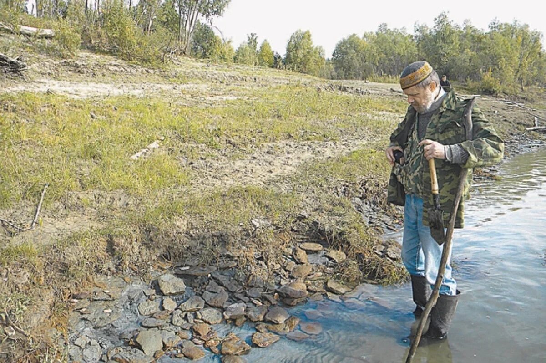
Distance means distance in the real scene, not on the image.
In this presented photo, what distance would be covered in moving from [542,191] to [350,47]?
177 ft

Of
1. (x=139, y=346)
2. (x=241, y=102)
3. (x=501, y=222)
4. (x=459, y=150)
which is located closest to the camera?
(x=459, y=150)

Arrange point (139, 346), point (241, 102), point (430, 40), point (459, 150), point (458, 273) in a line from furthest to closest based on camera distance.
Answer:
point (430, 40) > point (241, 102) > point (458, 273) > point (139, 346) > point (459, 150)

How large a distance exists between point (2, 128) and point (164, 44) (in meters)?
11.5

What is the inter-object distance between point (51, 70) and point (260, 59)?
126 ft

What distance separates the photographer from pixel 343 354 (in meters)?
3.82

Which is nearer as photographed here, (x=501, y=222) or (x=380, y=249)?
(x=380, y=249)

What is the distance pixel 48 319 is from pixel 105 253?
109cm

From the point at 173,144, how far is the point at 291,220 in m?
3.39

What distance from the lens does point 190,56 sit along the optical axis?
98.1ft

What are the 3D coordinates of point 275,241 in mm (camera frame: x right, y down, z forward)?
(26, 744, 5504)

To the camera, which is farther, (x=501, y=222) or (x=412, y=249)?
(x=501, y=222)

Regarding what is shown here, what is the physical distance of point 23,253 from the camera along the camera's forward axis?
176 inches

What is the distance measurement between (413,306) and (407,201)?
1334mm

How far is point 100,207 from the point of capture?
19.1ft

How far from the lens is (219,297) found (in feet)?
14.9

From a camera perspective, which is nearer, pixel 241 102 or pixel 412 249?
pixel 412 249

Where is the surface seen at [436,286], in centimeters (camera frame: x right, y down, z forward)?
(124, 79, 334)

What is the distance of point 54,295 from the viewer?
418 cm

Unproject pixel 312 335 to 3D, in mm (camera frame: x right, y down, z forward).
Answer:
(362, 1419, 4059)

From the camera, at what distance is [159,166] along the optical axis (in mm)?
7176

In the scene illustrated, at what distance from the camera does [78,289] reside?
14.4 ft

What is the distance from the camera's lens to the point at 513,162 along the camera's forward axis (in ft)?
42.0
